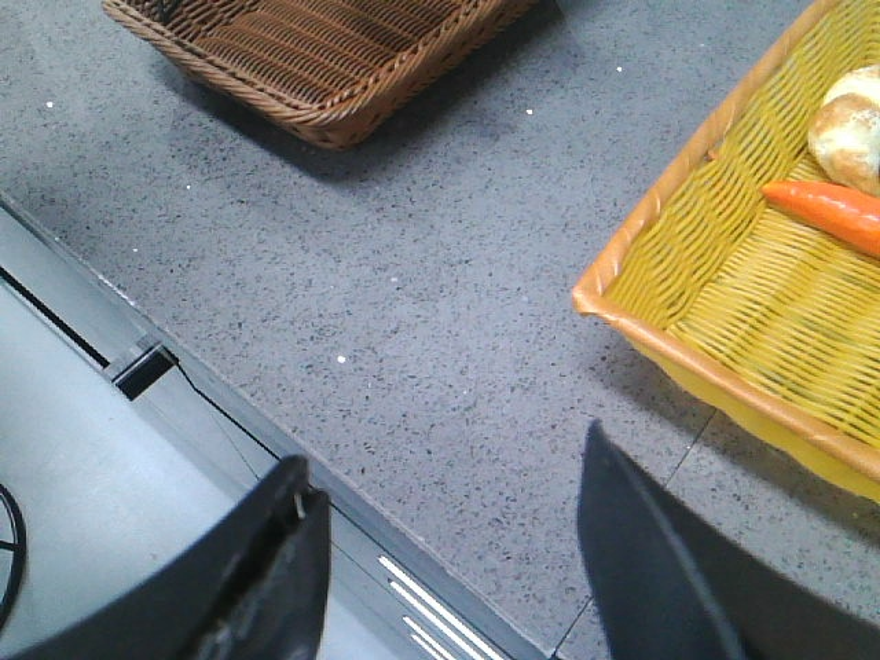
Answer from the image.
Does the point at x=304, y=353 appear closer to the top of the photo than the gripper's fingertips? Yes.
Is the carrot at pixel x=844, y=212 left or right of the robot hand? I'd say right.
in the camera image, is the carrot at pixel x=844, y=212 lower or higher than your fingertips In the camera image, the carrot at pixel x=844, y=212 appears higher than the fingertips.
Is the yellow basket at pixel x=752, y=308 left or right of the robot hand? I'd say right.
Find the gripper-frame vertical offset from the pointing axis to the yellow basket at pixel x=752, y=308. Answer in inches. Move the gripper 2 in down.
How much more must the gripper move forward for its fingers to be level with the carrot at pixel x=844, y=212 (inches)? It's 11 in.
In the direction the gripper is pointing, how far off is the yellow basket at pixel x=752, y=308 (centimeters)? Roughly 25 cm.
